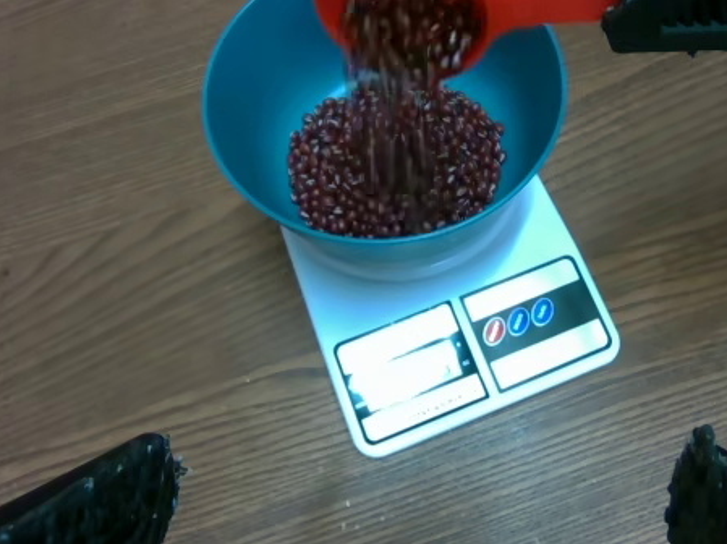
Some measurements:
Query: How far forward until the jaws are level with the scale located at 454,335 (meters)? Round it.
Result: Roughly 0.17 meters
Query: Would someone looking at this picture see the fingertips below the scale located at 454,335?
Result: Yes
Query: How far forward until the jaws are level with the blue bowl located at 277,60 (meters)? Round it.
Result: Roughly 0.23 meters
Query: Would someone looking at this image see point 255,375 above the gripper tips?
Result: Yes
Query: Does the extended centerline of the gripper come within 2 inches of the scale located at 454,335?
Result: No
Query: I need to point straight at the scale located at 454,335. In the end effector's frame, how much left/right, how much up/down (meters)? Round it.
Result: 0.01 meters to the right, then 0.08 meters down
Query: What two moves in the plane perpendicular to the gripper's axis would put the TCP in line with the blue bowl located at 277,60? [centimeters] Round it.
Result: 8 centimeters to the left, then 5 centimeters up
